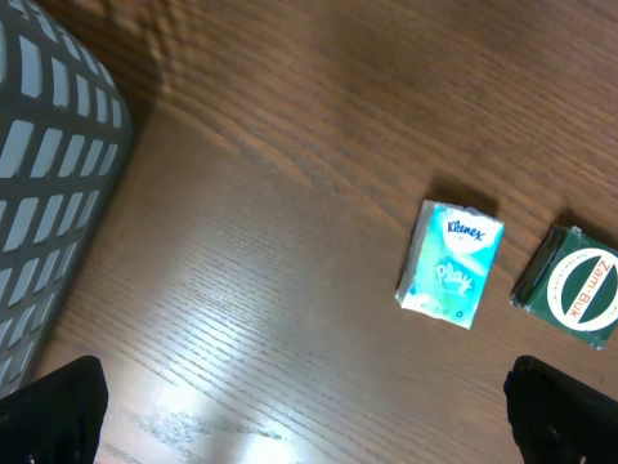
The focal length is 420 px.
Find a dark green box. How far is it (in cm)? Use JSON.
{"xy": [583, 284], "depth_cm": 27.7}
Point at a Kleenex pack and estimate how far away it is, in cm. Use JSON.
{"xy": [451, 263], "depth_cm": 27.5}
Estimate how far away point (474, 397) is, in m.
0.314
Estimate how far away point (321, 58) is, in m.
0.297
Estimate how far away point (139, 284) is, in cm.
31.8
